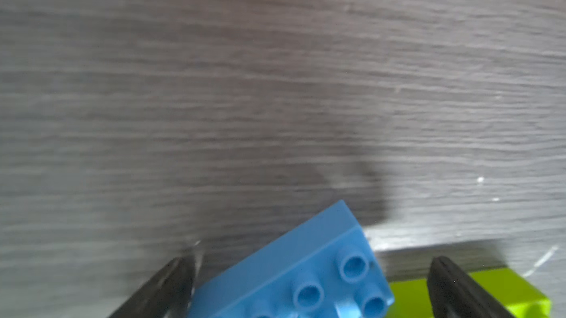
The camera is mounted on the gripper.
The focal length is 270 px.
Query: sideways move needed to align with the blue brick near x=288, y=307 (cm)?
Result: 0.5 left
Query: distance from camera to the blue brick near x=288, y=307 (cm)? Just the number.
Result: 8.5
